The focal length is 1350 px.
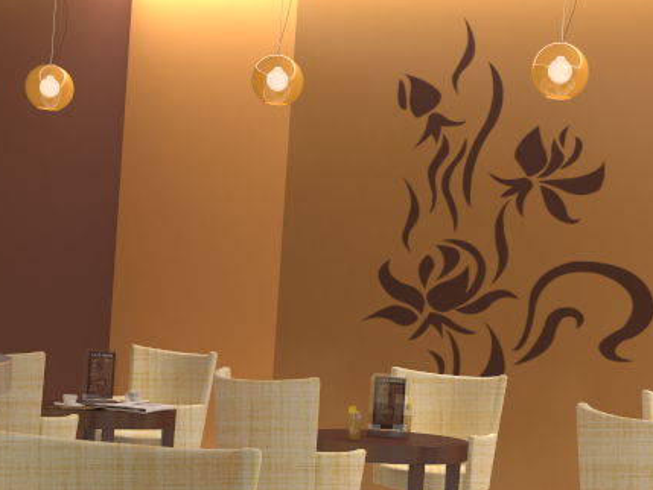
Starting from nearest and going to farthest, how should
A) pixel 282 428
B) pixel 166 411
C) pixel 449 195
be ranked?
pixel 282 428 → pixel 166 411 → pixel 449 195

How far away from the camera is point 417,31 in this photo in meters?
8.99

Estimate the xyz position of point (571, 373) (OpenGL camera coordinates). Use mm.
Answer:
(1499, -786, -8154)

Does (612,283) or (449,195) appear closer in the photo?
(612,283)

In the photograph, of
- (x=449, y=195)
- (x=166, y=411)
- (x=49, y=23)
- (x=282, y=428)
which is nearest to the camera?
(x=282, y=428)

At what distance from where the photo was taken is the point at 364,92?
9.19 m

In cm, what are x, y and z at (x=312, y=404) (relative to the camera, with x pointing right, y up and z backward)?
(-6, -72, -611)

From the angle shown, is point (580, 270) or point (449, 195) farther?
point (449, 195)

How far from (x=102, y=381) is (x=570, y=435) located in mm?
2821

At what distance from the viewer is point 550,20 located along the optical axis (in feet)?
27.7

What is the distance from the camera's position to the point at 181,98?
1009cm

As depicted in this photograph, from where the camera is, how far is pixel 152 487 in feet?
10.1

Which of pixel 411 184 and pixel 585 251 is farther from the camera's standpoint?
pixel 411 184

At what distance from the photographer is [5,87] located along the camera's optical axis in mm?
9435

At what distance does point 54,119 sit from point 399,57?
2.52 meters

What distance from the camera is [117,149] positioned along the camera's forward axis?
10.3 meters

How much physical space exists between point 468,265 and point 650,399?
6.64 ft

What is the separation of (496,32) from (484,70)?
0.83 feet

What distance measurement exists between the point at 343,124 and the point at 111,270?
2.24m

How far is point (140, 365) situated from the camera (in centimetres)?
917

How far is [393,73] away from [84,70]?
7.80 ft

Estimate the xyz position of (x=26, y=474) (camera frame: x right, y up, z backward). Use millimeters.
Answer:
(-664, -513, -3089)

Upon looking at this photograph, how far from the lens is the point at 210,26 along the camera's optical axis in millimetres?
9987
